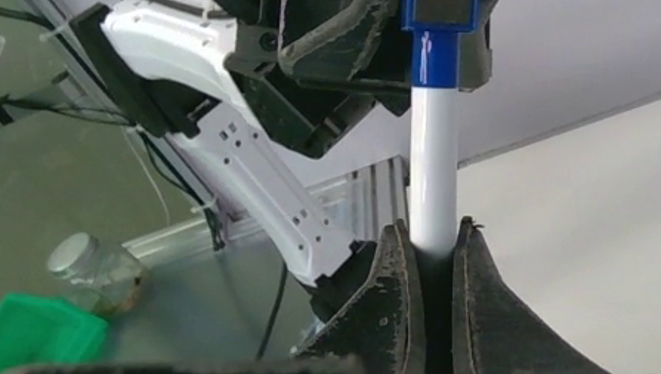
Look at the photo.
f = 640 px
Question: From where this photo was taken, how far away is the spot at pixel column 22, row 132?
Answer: 42.4in

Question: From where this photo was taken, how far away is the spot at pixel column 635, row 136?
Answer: 30.7in

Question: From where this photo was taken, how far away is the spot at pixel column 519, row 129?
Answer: 36.2in

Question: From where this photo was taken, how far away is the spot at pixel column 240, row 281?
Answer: 36.8in

